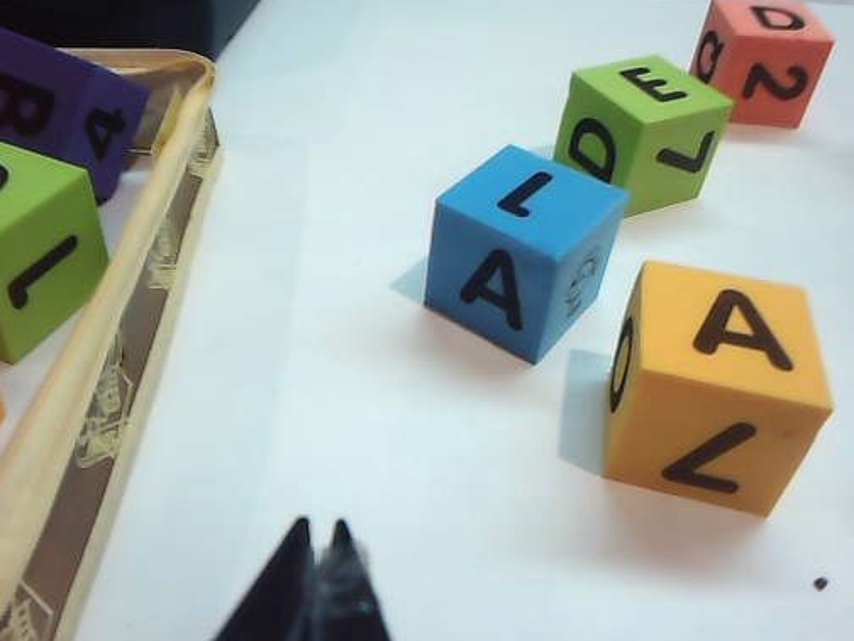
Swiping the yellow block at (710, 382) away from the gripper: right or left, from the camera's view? Right.
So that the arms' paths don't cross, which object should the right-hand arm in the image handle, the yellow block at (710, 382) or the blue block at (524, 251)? The yellow block.
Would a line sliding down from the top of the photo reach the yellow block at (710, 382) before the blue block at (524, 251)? No.
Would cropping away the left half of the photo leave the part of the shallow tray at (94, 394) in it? No.
